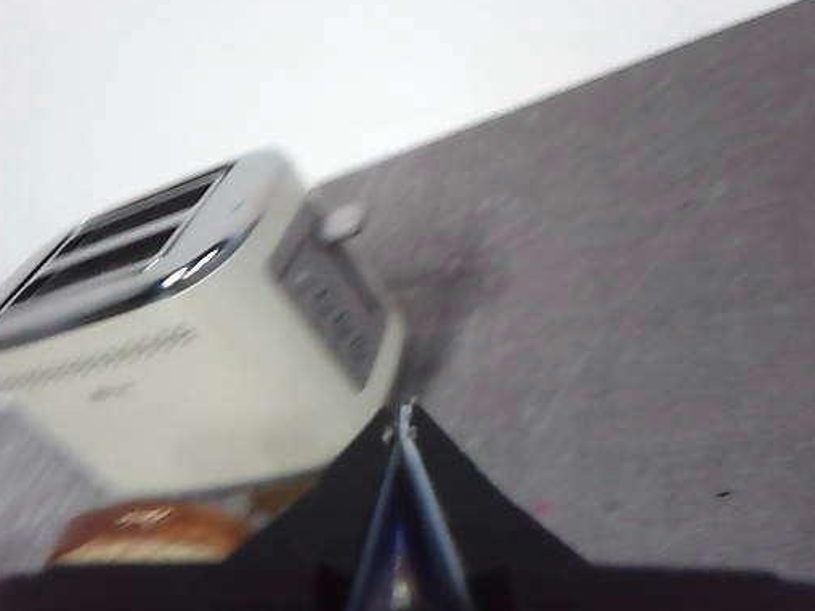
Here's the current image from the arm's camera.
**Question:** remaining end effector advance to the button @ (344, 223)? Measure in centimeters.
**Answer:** 31.8 cm.

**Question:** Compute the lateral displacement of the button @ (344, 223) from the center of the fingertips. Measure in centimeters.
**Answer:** Left 3.5 cm.

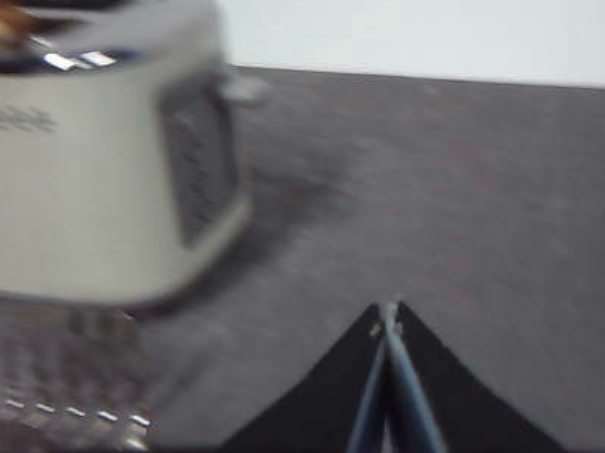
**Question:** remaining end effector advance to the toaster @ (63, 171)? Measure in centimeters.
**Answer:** 24.2 cm.

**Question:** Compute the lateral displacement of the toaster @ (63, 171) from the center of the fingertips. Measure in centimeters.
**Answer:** Left 17.6 cm.

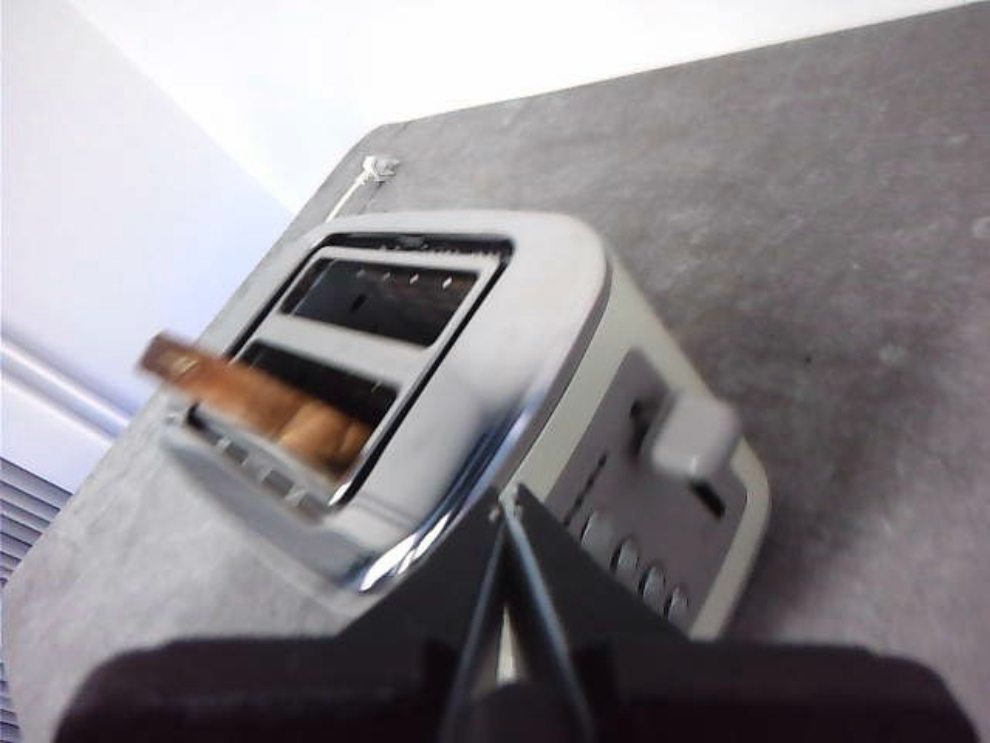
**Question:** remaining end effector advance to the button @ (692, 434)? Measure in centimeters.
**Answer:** 9.4 cm.

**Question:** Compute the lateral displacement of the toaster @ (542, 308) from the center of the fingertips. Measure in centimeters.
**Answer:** Right 1.0 cm.

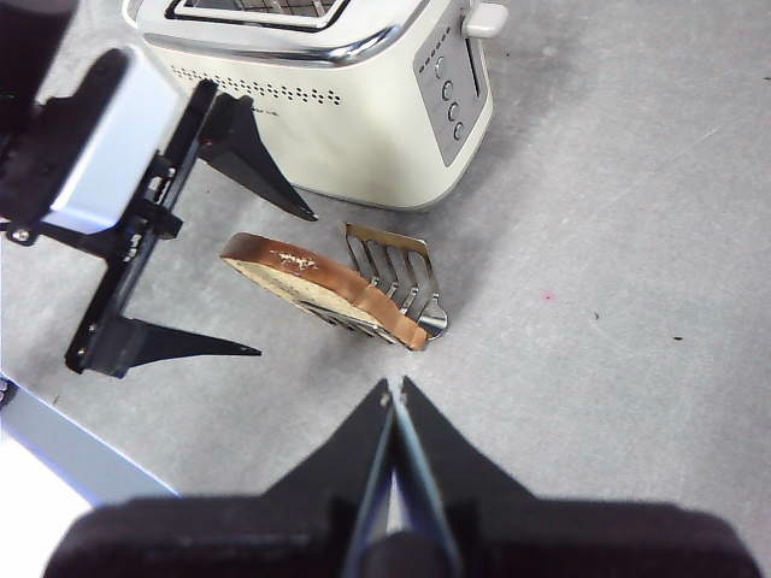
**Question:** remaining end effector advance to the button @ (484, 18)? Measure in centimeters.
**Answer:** 30.7 cm.

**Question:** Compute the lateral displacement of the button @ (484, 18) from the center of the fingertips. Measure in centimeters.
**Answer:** Right 6.1 cm.

